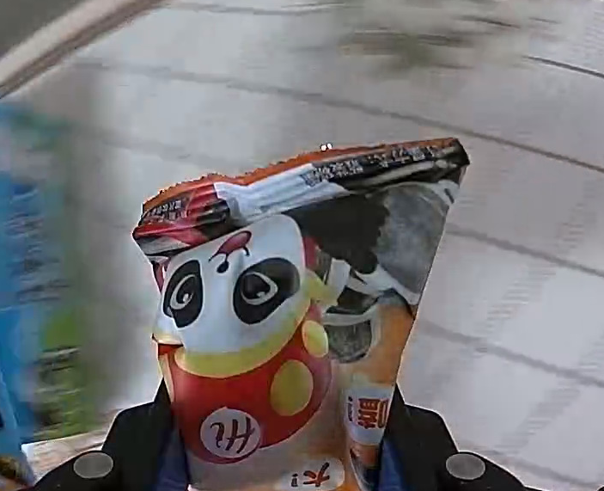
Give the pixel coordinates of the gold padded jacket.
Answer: Gold padded jacket not visible.
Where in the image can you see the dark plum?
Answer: Dark plum not visible.
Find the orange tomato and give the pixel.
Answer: Orange tomato not found.
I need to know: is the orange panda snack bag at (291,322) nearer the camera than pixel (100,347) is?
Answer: Yes.
